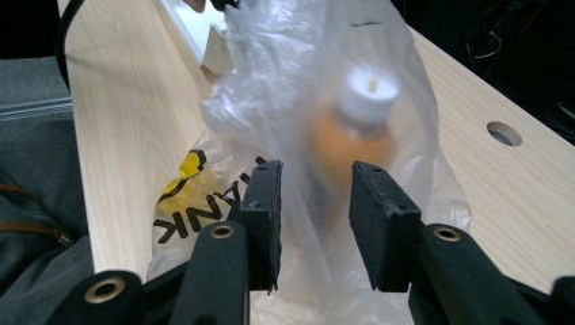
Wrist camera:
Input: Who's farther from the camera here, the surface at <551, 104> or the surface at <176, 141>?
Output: The surface at <551, 104>
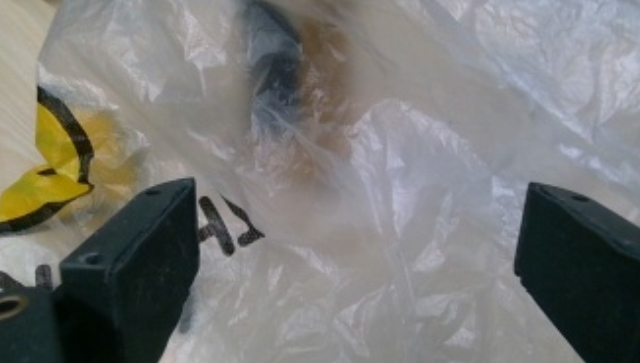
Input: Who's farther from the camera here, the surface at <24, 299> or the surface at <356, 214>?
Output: The surface at <356, 214>
